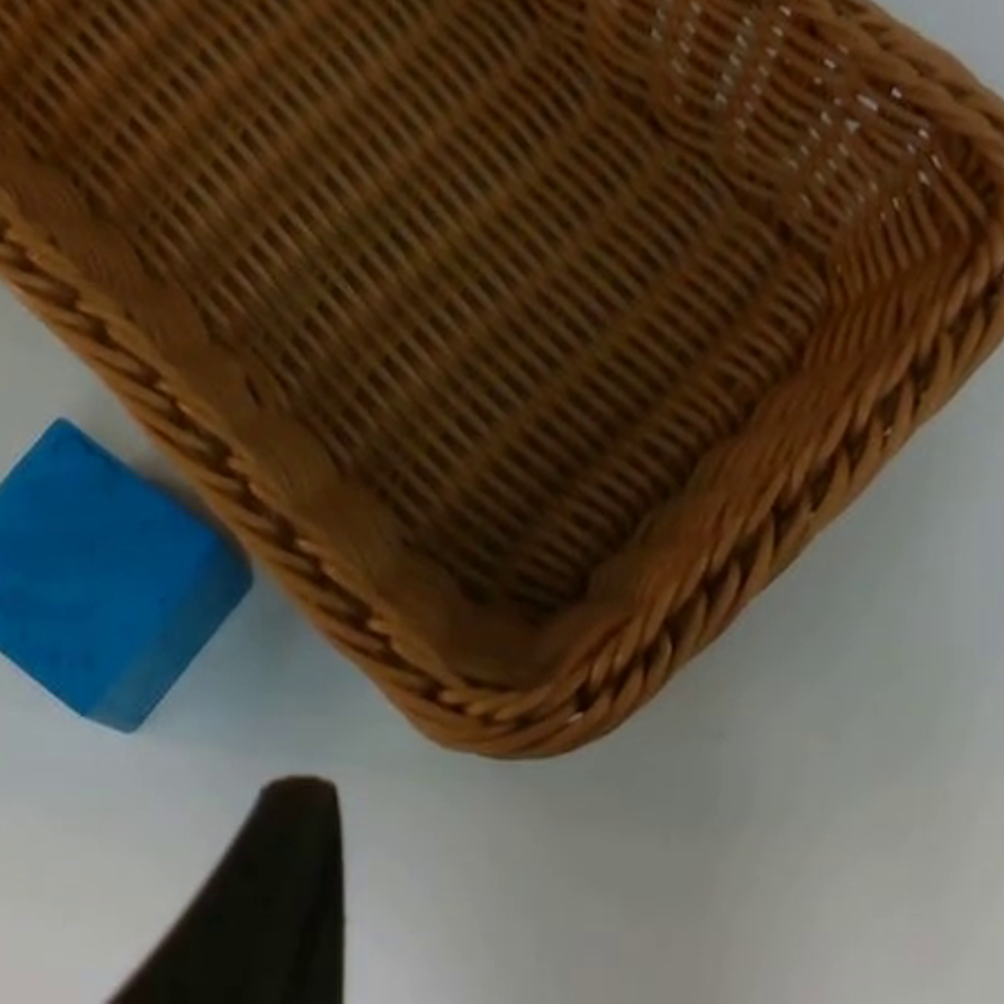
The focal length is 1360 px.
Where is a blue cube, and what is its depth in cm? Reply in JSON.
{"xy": [86, 573], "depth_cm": 30.3}
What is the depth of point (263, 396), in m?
0.34
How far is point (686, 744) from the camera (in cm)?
33.6
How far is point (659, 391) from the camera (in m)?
0.35
